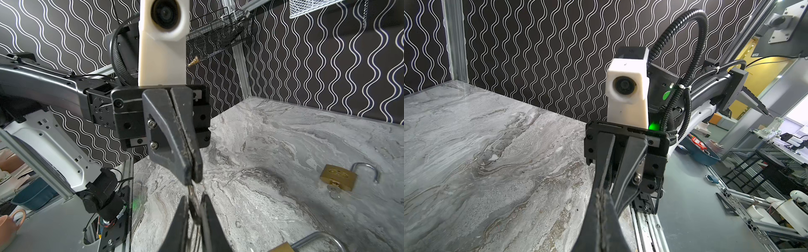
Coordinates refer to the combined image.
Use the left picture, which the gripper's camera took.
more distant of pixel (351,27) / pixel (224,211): pixel (351,27)
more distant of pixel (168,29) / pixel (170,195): pixel (170,195)
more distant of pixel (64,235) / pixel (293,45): pixel (293,45)
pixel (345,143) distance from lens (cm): 39
